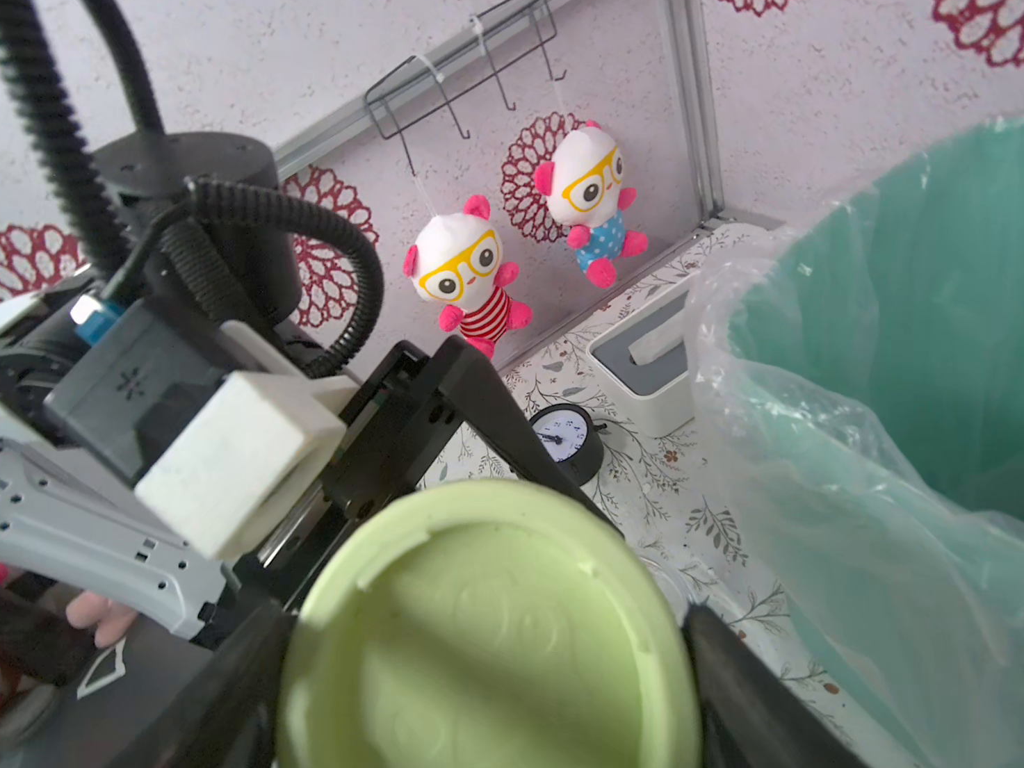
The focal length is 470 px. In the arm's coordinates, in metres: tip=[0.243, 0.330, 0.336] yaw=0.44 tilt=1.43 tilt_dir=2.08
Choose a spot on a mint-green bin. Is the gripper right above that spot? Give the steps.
Mint-green bin: pixel (979, 287)
Where the gripper would land: (488, 636)
Error right in the picture ≈ 0.238 m
Error up in the picture ≈ 0.187 m
Picture right, in the arm's axes = (cos(yaw), sin(yaw)) = (cos(0.44), sin(0.44)) = (0.905, 0.426)
Picture up, in the arm's axes = (-sin(yaw), cos(yaw)) = (-0.426, 0.905)
Move = error right × picture right + error up × picture up = 0.238 × (0.905, 0.426) + 0.187 × (-0.426, 0.905) = (0.136, 0.271) m
Goal = tip + move = (0.243, 0.330) + (0.136, 0.271) = (0.379, 0.601) m
Length of the move = √(0.136² + 0.271²) = 0.303 m
Lined up (within 0.02 m)? 0.303 ≥ 0.02, so no
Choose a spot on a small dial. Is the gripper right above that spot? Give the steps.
Small dial: pixel (563, 437)
Where the gripper would land: (488, 636)
Error right in the picture ≈ -0.031 m (measured parallel to the ground, though from here the point appears right of the landing spot)
Error up in the picture ≈ 0.333 m
Picture right, in the arm's axes = (cos(yaw), sin(yaw)) = (cos(0.44), sin(0.44)) = (0.905, 0.426)
Picture up, in the arm's axes = (-sin(yaw), cos(yaw)) = (-0.426, 0.905)
Move = error right × picture right + error up × picture up = -0.031 × (0.905, 0.426) + 0.333 × (-0.426, 0.905) = (-0.170, 0.288) m
Goal = tip + move = (0.243, 0.330) + (-0.170, 0.288) = (0.073, 0.618) m
Length of the move = √((-0.170)² + 0.288²) = 0.334 m
Lined up (within 0.02 m)? 0.334 ≥ 0.02, so no
